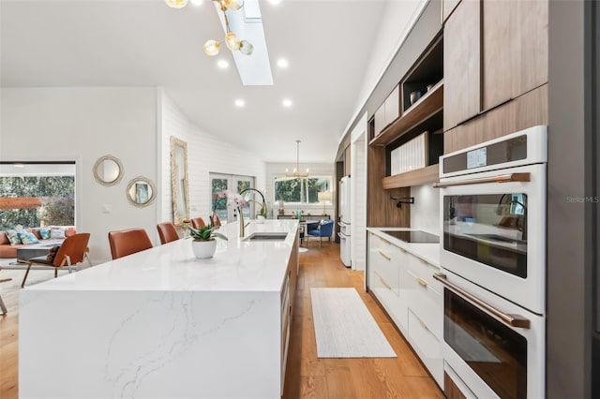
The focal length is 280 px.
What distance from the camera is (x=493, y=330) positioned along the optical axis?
120 cm

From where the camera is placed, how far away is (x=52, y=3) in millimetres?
3383

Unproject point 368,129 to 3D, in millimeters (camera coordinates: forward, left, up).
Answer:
(3885, -963, 977)

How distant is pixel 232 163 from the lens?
7.66 m

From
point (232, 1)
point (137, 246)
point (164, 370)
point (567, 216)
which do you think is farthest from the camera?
point (137, 246)

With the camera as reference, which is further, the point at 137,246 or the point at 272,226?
the point at 272,226

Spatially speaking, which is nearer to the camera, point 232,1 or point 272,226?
point 232,1

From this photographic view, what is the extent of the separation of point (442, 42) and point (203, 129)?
565 centimetres

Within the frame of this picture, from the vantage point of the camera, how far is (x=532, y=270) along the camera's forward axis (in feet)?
3.21

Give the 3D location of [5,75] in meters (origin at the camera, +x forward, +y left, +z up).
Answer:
(4.52, 4.79, 2.02)

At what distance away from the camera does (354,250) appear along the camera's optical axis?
16.4ft

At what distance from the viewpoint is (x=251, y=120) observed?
6000mm

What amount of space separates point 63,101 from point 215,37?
10.2ft

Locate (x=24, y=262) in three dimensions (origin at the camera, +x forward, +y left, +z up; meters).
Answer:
(3.87, 3.83, -0.88)

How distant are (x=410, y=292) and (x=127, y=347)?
195 cm

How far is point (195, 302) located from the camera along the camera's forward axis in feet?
3.87

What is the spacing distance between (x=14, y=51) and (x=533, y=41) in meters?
6.15

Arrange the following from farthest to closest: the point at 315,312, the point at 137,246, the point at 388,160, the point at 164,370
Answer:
the point at 388,160
the point at 315,312
the point at 137,246
the point at 164,370

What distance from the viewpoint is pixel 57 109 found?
4793mm

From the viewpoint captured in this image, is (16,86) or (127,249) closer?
(127,249)

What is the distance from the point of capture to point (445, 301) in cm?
158

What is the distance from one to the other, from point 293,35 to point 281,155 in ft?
17.2

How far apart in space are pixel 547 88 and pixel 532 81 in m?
0.08
